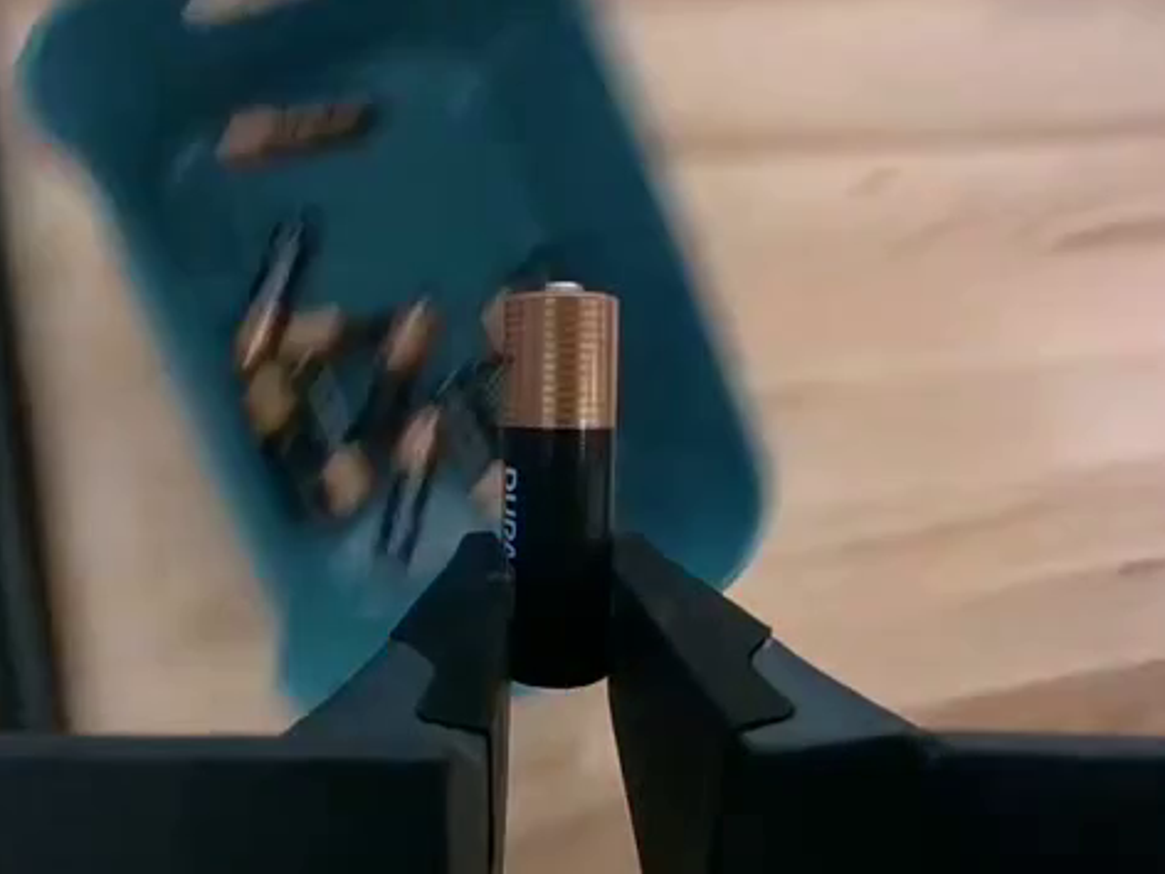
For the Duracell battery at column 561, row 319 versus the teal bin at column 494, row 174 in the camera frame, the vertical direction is down.
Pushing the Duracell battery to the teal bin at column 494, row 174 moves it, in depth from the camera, farther
